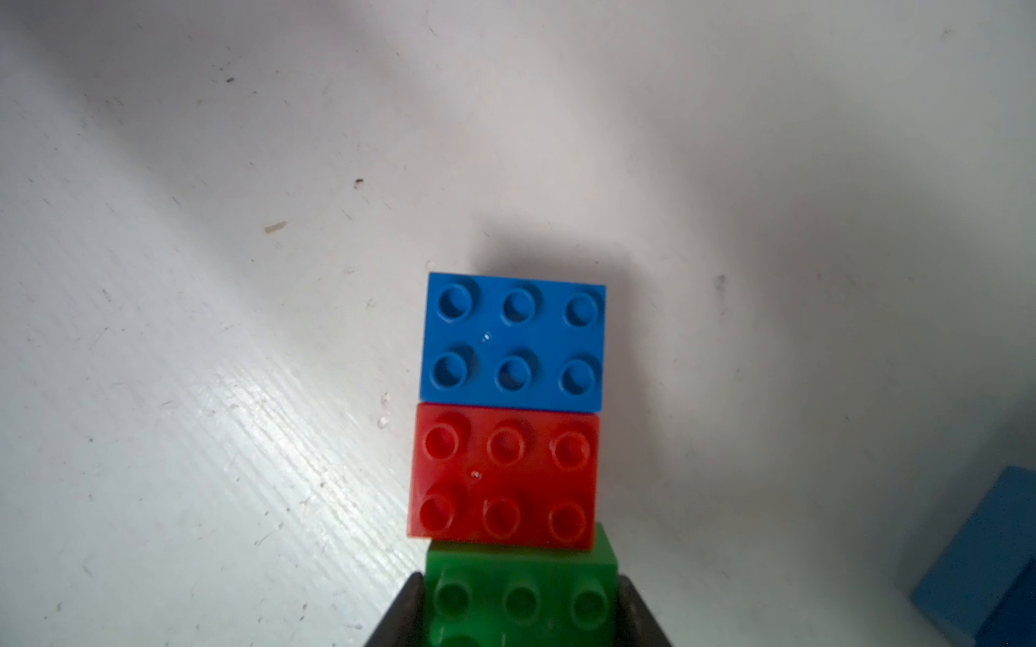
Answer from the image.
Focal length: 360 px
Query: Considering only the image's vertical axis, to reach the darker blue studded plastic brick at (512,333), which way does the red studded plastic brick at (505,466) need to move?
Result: Up.
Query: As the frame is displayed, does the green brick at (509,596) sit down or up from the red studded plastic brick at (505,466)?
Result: Down.
